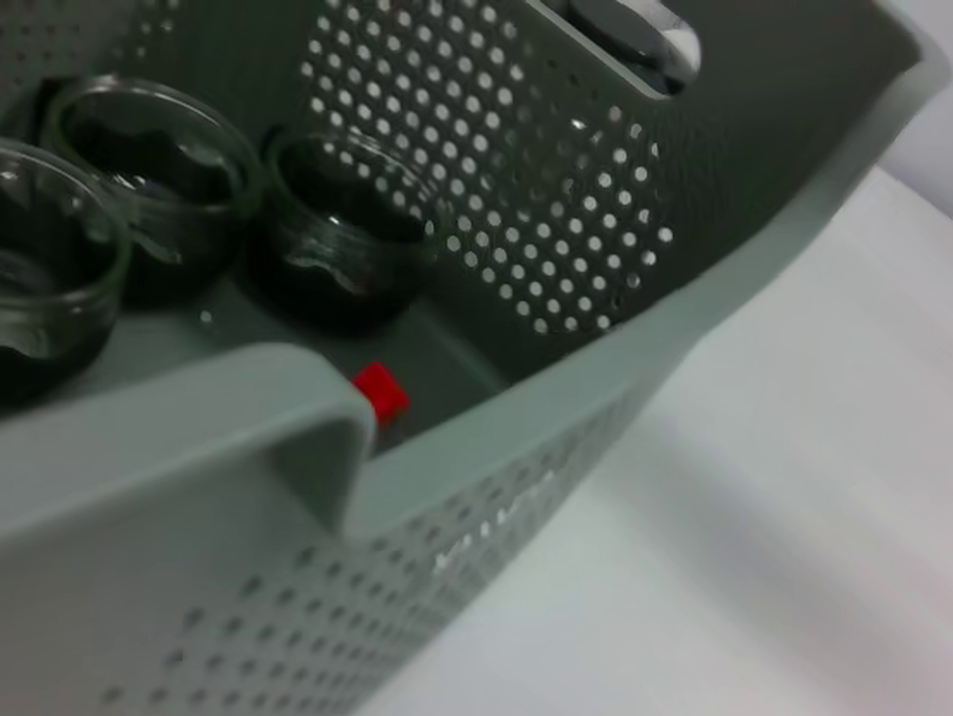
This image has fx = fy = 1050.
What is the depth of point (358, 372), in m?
0.40
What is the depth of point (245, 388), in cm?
9.0
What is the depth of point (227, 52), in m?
0.43
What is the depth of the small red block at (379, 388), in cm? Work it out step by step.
Physical size ≈ 2.2 cm
Edge pixels: (366, 365), (396, 417)
Apparent size = √((396 - 366)² + (417 - 365)²) = 60 px
Distance from the camera = focal length × physical size / apparent size = 1050 × 2.2 / 60 = 38.5 cm
